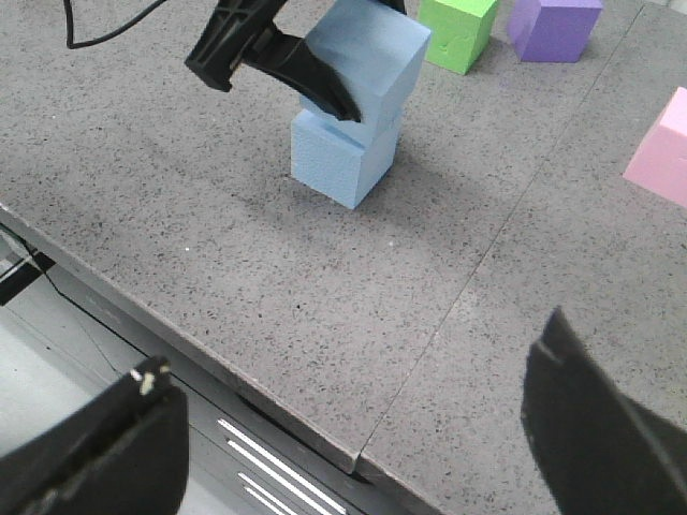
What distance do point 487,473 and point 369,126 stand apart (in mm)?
220

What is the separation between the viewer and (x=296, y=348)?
33.8 cm

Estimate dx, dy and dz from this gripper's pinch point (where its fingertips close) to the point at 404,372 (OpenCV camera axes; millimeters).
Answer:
(37, 49, 217)

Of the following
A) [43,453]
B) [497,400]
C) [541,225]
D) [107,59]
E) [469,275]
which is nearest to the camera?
[43,453]

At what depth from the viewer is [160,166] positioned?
1.378ft

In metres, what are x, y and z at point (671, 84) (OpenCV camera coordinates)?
(0.332, -0.161, 0.534)

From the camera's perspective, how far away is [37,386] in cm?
109.5

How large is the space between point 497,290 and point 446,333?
54 mm

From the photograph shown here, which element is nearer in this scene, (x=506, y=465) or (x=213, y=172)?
(x=506, y=465)

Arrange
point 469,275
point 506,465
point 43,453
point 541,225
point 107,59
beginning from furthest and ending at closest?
1. point 107,59
2. point 541,225
3. point 469,275
4. point 506,465
5. point 43,453

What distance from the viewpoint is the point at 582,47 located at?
52.7 centimetres

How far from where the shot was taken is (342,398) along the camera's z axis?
32.2 cm

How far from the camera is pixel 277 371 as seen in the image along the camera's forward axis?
32.8 centimetres

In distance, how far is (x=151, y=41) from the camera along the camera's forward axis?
20.17 inches

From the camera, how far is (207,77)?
0.28 meters

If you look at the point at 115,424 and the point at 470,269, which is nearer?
the point at 115,424

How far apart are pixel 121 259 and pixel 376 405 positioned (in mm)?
199

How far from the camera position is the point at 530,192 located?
43.2 cm

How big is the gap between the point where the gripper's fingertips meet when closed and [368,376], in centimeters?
22.1

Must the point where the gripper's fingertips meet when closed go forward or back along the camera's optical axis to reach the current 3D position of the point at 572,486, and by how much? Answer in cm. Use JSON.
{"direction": "back", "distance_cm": 2.1}

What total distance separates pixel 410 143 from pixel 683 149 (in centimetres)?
20.7

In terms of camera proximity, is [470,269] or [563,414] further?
[470,269]

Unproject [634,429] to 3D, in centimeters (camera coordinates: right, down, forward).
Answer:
(4.4, 2.7, 7.9)

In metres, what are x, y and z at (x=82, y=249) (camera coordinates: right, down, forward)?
(-0.179, 0.003, 0.369)

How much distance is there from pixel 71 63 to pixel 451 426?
1.463 feet

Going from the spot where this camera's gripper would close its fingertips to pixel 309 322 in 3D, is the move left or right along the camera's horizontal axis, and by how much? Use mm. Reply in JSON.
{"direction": "left", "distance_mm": 23}

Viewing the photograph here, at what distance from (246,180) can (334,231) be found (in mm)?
84
